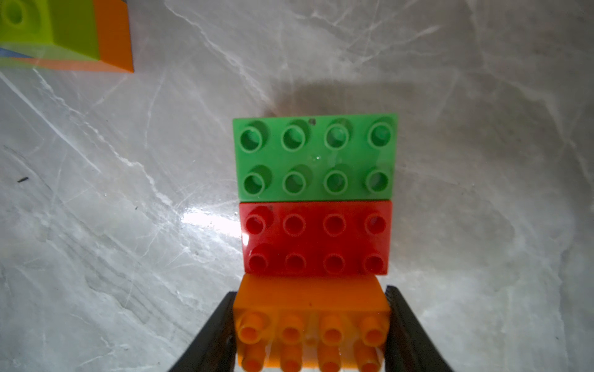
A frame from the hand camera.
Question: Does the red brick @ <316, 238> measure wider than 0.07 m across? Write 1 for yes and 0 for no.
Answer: 0

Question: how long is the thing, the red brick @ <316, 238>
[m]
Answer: 0.061

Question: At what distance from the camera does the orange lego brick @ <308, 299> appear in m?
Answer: 0.084

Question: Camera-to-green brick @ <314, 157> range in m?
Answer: 0.082

